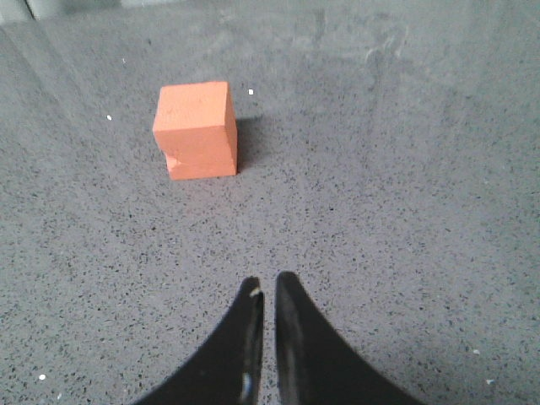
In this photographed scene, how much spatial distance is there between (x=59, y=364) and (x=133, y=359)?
50mm

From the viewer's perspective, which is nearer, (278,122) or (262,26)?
(278,122)

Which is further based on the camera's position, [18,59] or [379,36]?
[18,59]

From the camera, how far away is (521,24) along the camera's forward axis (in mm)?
495

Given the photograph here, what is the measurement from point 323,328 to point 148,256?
266 mm

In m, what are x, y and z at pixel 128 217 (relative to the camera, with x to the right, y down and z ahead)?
(-0.118, 0.021, 0.356)

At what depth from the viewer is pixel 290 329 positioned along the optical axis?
0.086 metres

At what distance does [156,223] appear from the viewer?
1.145 feet

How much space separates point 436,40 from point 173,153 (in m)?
0.340

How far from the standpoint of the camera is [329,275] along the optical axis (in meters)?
0.304

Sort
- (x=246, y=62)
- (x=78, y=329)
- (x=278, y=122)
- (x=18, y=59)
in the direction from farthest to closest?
(x=18, y=59) > (x=246, y=62) > (x=278, y=122) > (x=78, y=329)

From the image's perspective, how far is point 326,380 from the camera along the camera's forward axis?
0.216 ft

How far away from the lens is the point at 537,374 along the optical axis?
25.0 centimetres

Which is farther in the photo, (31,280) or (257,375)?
(31,280)

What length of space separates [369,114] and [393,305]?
7.93 inches

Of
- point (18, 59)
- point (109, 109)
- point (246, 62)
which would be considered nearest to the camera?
point (109, 109)

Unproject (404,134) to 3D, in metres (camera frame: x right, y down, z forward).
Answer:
(0.129, -0.055, 0.391)

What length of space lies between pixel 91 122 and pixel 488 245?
1.284ft

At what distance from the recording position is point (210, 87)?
1.194 feet

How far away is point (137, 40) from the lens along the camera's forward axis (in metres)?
0.546

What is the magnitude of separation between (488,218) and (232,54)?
1.105ft

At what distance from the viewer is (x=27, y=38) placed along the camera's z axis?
1.883 ft

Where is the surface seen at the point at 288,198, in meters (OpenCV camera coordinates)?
(0.018, 0.005, 0.353)
